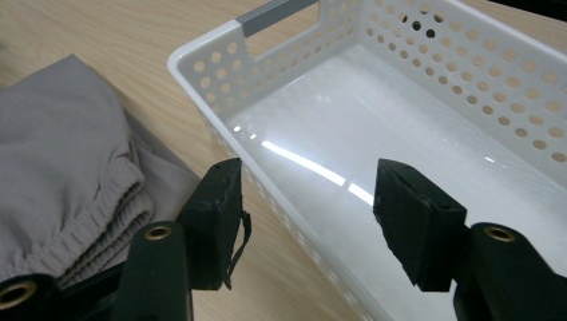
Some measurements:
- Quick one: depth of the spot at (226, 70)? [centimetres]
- 23.8 centimetres
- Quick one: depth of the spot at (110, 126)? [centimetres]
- 23.6 centimetres
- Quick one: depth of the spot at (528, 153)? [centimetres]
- 23.7 centimetres
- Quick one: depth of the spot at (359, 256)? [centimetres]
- 21.0 centimetres
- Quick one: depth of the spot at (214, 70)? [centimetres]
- 23.0 centimetres
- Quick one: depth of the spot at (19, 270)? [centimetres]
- 18.1 centimetres
